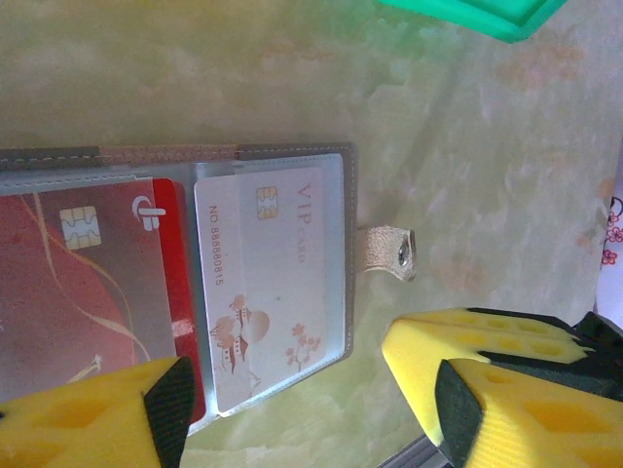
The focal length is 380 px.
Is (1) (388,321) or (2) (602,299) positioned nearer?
(1) (388,321)

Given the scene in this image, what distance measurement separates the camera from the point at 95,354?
0.108 m

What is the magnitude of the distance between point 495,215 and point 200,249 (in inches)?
8.92

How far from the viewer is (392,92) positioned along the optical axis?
18.5cm

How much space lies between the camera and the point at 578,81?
0.334 m

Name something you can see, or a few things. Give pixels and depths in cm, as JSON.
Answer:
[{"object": "red card", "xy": [79, 283], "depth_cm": 10.3}, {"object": "white card", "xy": [274, 283], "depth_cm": 14.6}]

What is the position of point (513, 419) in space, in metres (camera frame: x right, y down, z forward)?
(0.033, 0.030, 0.062)

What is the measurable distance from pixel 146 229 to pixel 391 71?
13.5 centimetres

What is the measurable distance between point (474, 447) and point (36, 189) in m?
0.114

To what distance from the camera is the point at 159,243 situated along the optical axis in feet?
0.378

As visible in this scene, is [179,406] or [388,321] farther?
[388,321]

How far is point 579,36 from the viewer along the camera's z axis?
32.0 cm

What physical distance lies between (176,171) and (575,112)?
36.7 cm

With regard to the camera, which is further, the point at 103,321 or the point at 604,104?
the point at 604,104

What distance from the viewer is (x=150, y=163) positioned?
11.9cm

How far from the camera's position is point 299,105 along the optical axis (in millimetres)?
152

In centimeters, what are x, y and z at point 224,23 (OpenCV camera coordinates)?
(-2.9, -7.1, 12.8)

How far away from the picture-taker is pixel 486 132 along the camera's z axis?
9.72 inches
